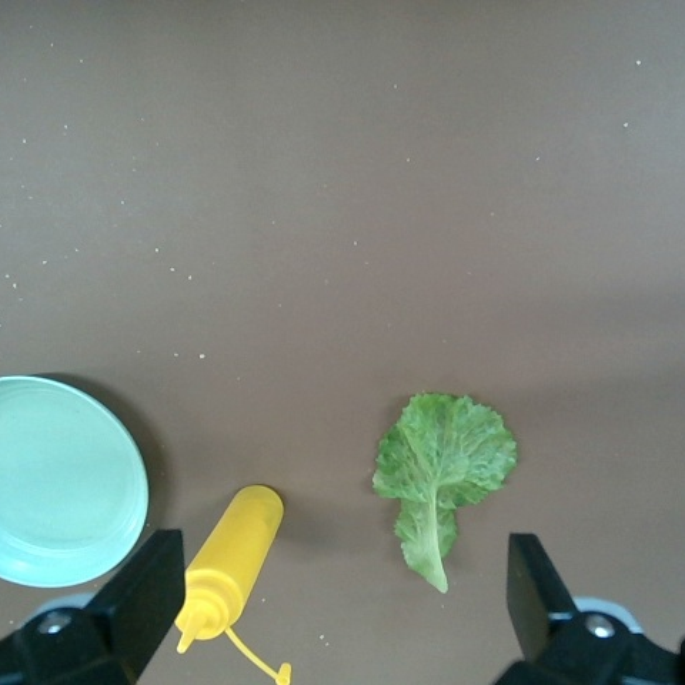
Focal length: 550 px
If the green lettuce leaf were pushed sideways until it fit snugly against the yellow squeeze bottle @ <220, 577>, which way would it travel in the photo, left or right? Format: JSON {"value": "left"}
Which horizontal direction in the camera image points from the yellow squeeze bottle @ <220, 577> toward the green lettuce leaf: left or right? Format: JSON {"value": "right"}
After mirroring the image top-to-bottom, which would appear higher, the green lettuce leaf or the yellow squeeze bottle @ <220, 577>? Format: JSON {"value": "the yellow squeeze bottle"}
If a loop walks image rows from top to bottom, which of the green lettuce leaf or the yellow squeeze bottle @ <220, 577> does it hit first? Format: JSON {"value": "the green lettuce leaf"}
